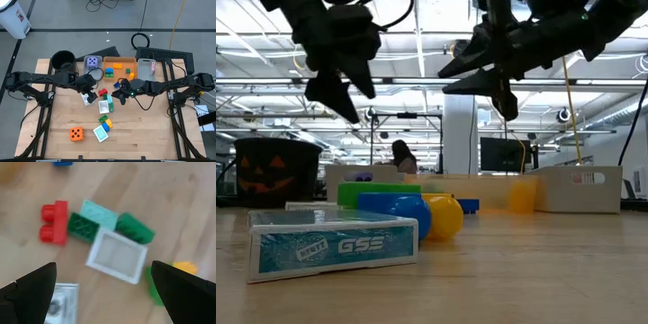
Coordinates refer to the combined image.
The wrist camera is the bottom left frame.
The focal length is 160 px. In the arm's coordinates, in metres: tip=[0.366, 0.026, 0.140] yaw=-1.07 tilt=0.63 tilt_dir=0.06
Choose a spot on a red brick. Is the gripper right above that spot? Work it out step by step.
Red brick: at (54, 222)
Going straight down, the gripper lands at: (68, 269)
Error right in the image ≈ -0.028 m
Error up in the image ≈ 0.064 m
Image right, in the arm's axes = (cos(yaw), sin(yaw)) = (cos(-1.07), sin(-1.07)) = (0.480, -0.877)
Image up, in the arm's axes = (-sin(yaw), cos(yaw)) = (0.877, 0.480)
Move = error right * image right + error up * image up = -0.028 * (0.480, -0.877) + 0.064 * (0.877, 0.480) = (0.043, 0.055) m
Target = tip + move = (0.366, 0.026) + (0.043, 0.055) = (0.409, 0.081) m
Distance to move = sqrt(0.043^2 + 0.055^2) = 0.070 m
Lined up (within 0.02 m)? 0.070 >= 0.02, so no
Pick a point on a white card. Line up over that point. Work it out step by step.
White card: at (116, 255)
Going straight down, the gripper lands at: (68, 269)
Error right in the image ≈ 0.074 m
Error up in the image ≈ 0.022 m
Image right, in the arm's axes = (cos(yaw), sin(yaw)) = (cos(-1.07), sin(-1.07)) = (0.480, -0.877)
Image up, in the arm's axes = (-sin(yaw), cos(yaw)) = (0.877, 0.480)
Move = error right * image right + error up * image up = 0.074 * (0.480, -0.877) + 0.022 * (0.877, 0.480) = (0.055, -0.054) m
Target = tip + move = (0.366, 0.026) + (0.055, -0.054) = (0.421, -0.028) m
Distance to move = sqrt(0.055^2 + (-0.054)^2) = 0.077 m
Lined up before moving (within 0.02 m)? 0.077 >= 0.02, so no
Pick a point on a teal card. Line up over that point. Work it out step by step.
Teal card: at (99, 214)
Going straight down, the gripper lands at: (68, 269)
Error right in the image ≈ 0.045 m
Error up in the image ≈ 0.091 m
Image right, in the arm's axes = (cos(yaw), sin(yaw)) = (cos(-1.07), sin(-1.07)) = (0.480, -0.877)
Image up, in the arm's axes = (-sin(yaw), cos(yaw)) = (0.877, 0.480)
Move = error right * image right + error up * image up = 0.045 * (0.480, -0.877) + 0.091 * (0.877, 0.480) = (0.101, 0.004) m
Target = tip + move = (0.366, 0.026) + (0.101, 0.004) = (0.467, 0.030) m
Distance to move = sqrt(0.101^2 + 0.004^2) = 0.101 m
Lined up before moving (within 0.02 m)? 0.101 >= 0.02, so no
